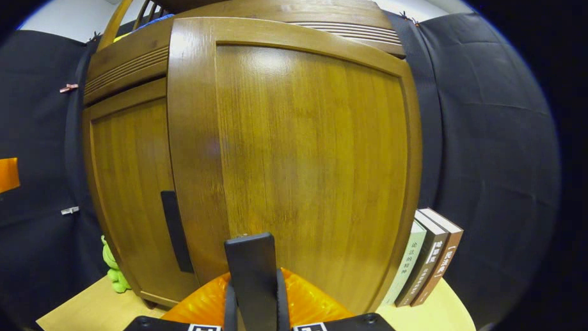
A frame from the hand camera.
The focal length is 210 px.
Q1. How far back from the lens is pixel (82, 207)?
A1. 49.6 cm.

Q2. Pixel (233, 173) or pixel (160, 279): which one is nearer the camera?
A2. Pixel (233, 173).

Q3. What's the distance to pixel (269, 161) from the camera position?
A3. 15.3 cm.

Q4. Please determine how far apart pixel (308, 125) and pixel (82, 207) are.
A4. 98.1 cm.

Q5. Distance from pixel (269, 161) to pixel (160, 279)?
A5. 38.4 cm.

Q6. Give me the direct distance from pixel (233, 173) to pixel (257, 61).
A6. 9.8 cm.

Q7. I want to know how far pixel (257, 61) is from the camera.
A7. 13.5 cm.

